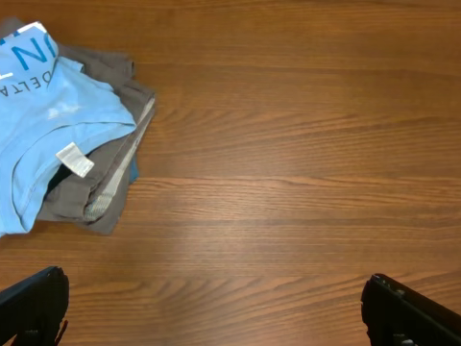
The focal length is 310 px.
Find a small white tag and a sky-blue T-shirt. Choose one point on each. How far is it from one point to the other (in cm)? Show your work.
Small white tag: pixel (74, 160), depth ≈ 41.2 cm
Sky-blue T-shirt: pixel (14, 125), depth ≈ 38.3 cm
Difference in the image plane ≈ 7.5 cm
Depth difference = 41.2 - 38.3 = 2.9 cm
Straight-line distance = √(difference in the image plane² + depth difference²) = √(7.5² + 2.9²) = 8.0 cm
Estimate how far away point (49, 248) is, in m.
0.469
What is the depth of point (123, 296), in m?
0.464
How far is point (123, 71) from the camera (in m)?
0.484
